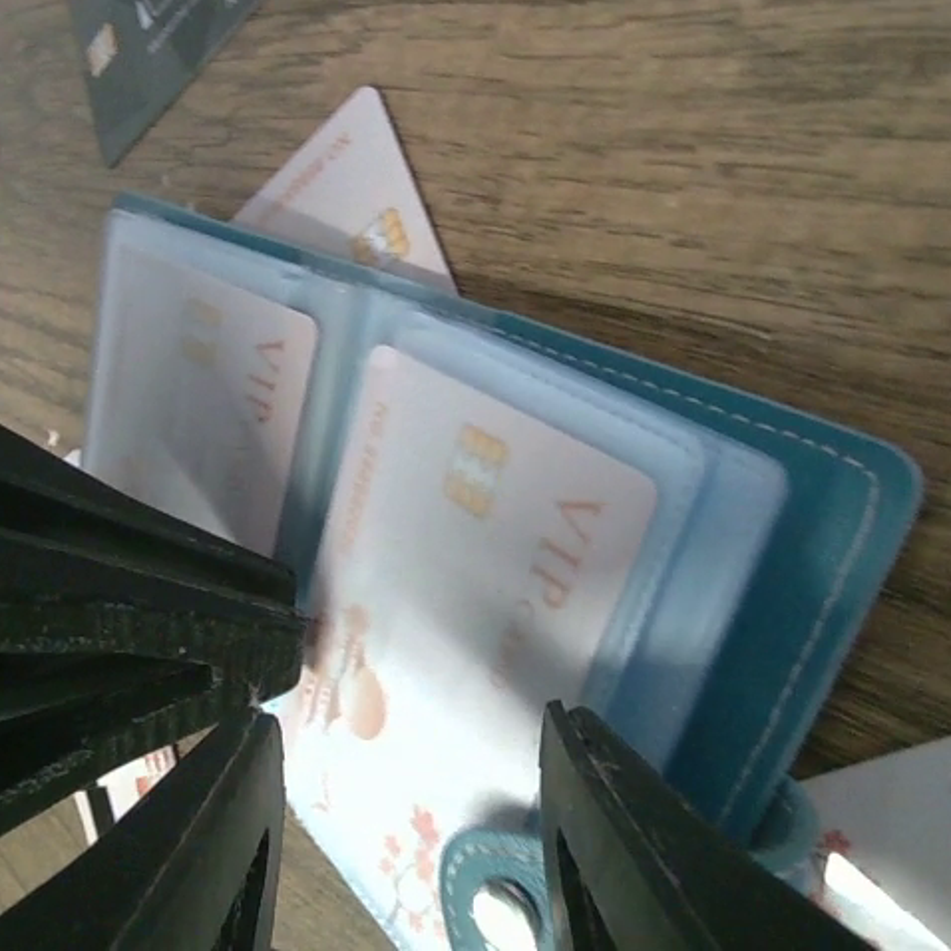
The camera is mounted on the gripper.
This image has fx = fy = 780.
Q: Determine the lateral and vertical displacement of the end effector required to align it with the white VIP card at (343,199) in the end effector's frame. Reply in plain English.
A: Just 12 mm left and 57 mm up.
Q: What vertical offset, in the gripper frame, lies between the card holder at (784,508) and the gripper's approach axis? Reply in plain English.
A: Move 32 mm up.
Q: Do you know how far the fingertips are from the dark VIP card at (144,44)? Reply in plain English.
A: About 168 mm straight-line.
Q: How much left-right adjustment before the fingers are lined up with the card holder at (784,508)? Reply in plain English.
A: It's 41 mm right.
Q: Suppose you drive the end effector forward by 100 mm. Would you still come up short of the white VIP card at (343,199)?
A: no
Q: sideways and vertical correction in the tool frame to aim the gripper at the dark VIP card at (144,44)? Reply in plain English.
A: Move the gripper 62 mm left and 86 mm up.
